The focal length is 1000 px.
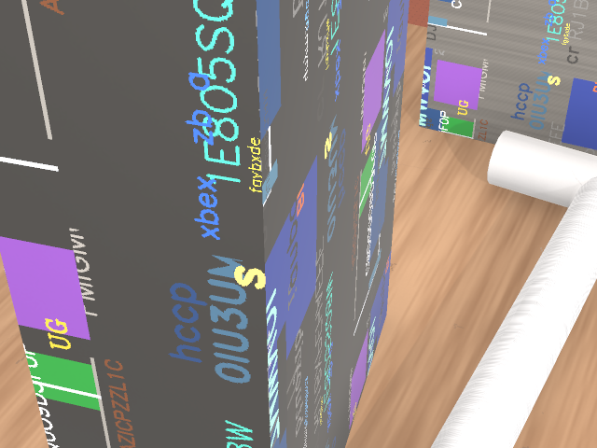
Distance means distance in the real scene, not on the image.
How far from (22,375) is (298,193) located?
0.708 ft

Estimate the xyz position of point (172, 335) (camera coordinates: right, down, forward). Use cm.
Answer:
(-2.8, 2.5, 22.3)

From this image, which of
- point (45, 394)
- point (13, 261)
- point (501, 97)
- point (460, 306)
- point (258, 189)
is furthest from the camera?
point (501, 97)

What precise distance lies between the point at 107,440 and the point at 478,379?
0.15 m

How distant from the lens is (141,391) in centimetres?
23.9

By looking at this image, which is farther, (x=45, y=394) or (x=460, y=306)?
(x=460, y=306)

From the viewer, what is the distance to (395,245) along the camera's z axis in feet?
1.50

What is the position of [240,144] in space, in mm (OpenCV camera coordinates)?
(-11, -15, 185)

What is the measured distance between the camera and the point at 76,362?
0.785ft

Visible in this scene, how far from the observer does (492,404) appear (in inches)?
13.74

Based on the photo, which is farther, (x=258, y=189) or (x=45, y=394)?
(x=45, y=394)

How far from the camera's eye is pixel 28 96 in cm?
19.2

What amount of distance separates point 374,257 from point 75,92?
0.18 meters

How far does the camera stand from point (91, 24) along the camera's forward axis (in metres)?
0.18

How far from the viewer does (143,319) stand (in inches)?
8.77

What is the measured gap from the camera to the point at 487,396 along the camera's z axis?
0.35 meters

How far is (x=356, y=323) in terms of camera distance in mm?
340

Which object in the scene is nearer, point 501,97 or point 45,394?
point 45,394

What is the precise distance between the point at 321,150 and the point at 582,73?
27.6 cm

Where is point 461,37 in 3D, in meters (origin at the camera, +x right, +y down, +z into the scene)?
(0.080, -0.091, 0.490)

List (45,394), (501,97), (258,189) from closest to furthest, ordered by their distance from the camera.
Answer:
(258,189), (45,394), (501,97)

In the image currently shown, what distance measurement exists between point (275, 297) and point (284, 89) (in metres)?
0.05

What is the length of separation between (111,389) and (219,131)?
0.284ft
